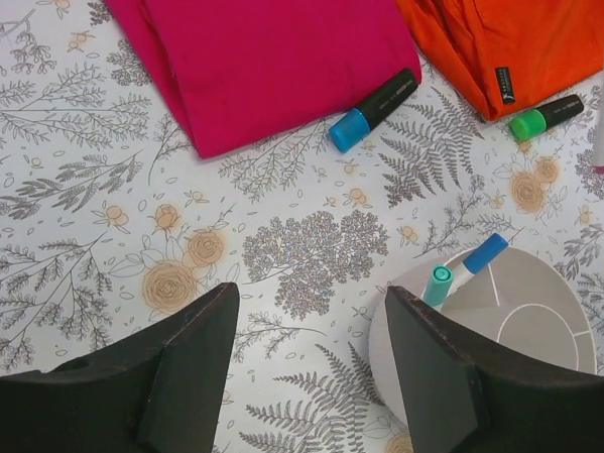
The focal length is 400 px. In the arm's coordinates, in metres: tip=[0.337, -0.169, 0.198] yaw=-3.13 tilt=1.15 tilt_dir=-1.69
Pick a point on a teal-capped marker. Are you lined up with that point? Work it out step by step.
Teal-capped marker: pixel (438, 285)
Where the gripper would land, going straight down: (251, 321)
Offset right in the picture ≈ 0.083 m
Offset up in the picture ≈ 0.013 m
Picture right, in the arm's axes = (cos(yaw), sin(yaw)) = (cos(-3.13), sin(-3.13)) = (-1.000, -0.012)
Picture up, in the arm's axes = (-sin(yaw), cos(yaw)) = (0.012, -1.000)
Move = offset right · picture right + offset up · picture up = 0.083 · (-1.000, -0.012) + 0.013 · (0.012, -1.000) = (-0.083, -0.014) m
New position = tip + move = (0.337, -0.169) + (-0.083, -0.014) = (0.254, -0.183) m
Distance to move = √((-0.083)² + (-0.014)²) = 0.084 m
Lined up (within 0.02 m)? 0.084 ≥ 0.02, so no
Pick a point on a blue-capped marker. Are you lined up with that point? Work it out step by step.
Blue-capped marker: pixel (484, 252)
Where the gripper would land, going straight down: (251, 321)
Offset right in the picture ≈ 0.139 m
Offset up in the picture ≈ 0.041 m
Picture right, in the arm's axes = (cos(yaw), sin(yaw)) = (cos(-3.13), sin(-3.13)) = (-1.000, -0.012)
Picture up, in the arm's axes = (-sin(yaw), cos(yaw)) = (0.012, -1.000)
Move = offset right · picture right + offset up · picture up = 0.139 · (-1.000, -0.012) + 0.041 · (0.012, -1.000) = (-0.139, -0.043) m
New position = tip + move = (0.337, -0.169) + (-0.139, -0.043) = (0.198, -0.212) m
Distance to move = √((-0.139)² + (-0.043)²) = 0.145 m
Lined up (within 0.02 m)? 0.145 ≥ 0.02, so no
